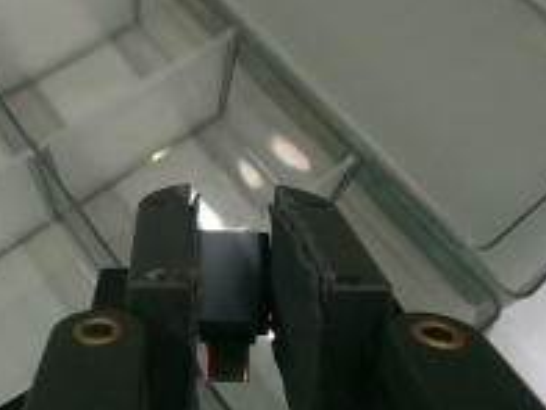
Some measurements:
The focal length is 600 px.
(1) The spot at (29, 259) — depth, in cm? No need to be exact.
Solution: approx. 17 centimeters
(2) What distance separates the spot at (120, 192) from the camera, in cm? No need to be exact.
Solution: approx. 18 centimeters
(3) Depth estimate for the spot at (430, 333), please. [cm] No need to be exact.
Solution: approx. 7 centimeters
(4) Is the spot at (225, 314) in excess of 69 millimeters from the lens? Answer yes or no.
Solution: yes
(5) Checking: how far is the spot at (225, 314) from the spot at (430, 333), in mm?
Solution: approx. 28 millimeters
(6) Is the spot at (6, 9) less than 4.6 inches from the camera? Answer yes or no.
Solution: no
